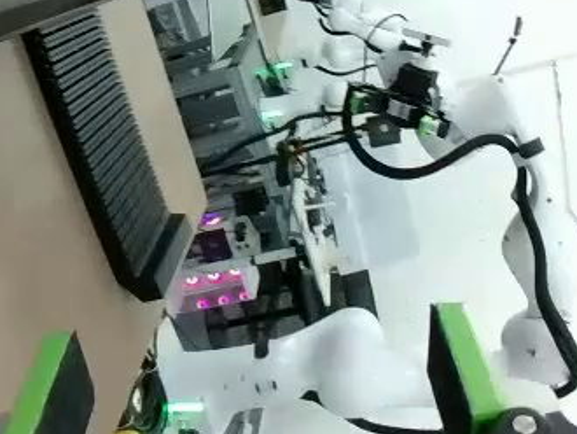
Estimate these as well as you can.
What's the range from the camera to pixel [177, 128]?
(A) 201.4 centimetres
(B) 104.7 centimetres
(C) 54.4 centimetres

(B)

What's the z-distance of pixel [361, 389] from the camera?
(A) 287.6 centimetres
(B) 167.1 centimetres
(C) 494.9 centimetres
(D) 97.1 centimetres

(D)

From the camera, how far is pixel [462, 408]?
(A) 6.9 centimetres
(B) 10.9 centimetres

(B)

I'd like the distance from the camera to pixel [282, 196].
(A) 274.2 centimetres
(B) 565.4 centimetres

(A)

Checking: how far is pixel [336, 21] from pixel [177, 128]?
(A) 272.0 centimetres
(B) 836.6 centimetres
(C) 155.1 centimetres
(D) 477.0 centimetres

(C)

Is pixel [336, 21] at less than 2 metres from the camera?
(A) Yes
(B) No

(B)

